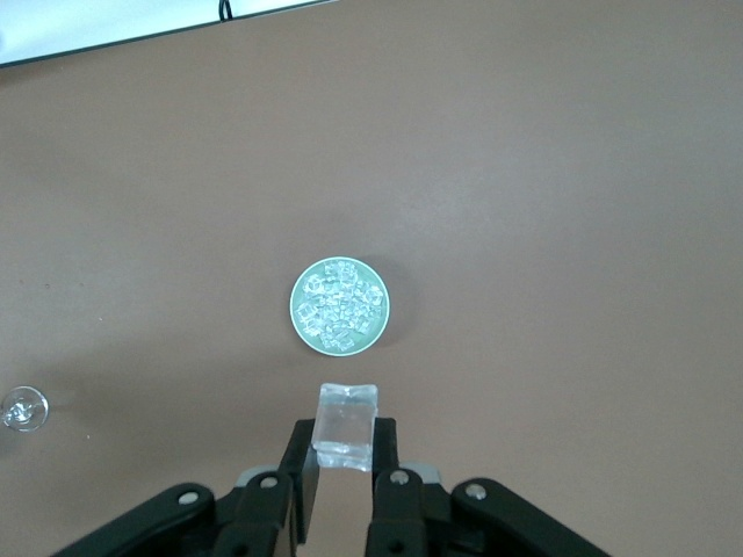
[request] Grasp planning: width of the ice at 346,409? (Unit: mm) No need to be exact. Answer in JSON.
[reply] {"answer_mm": 19}
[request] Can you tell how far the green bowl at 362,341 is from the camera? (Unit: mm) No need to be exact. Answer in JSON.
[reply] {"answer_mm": 617}
